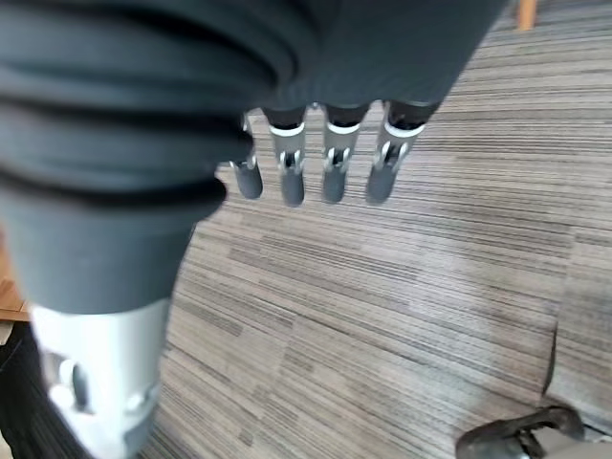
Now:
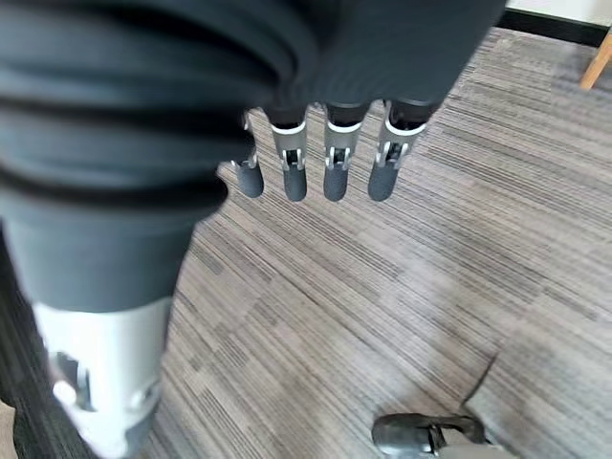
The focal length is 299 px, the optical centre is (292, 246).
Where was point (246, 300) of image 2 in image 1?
[274, 353]
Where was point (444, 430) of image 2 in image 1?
[535, 432]
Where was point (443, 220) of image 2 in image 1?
[440, 204]
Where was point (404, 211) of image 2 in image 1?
[398, 210]
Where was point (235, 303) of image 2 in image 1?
[265, 361]
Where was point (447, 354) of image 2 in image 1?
[502, 342]
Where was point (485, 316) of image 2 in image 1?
[526, 288]
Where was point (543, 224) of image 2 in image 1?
[544, 172]
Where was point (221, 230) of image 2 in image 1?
[228, 291]
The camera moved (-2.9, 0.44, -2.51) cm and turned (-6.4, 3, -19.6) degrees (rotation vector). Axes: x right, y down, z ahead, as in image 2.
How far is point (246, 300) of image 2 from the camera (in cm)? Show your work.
Match in image 1: (274, 353)
Lens distortion: small
Corrected for the turn = (274, 353) rotated by (6.4, -3, 19.6) degrees = (231, 303)
Disparity in x = 231 − 246 = -15 px
Pixels from centre = 231 − 292 = -61 px
Depth = (focal length × move right − pixels from centre × move ahead) / disparity = (299 × (-2.9) − (-61) × (-2.51)) / (-15) = (-867.1 − 153.11) / (-15) = -1020.21 / (-15) = 68.0 cm
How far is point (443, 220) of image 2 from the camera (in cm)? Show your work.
Match in image 1: (440, 204)
Lens distortion: small
Corrected for the turn = (440, 204) rotated by (6.4, -3, 19.6) degrees = (434, 221)
Disparity in x = 434 − 443 = -9 px, too small to triangulate
Depth by eye ≈ 58.3 cm
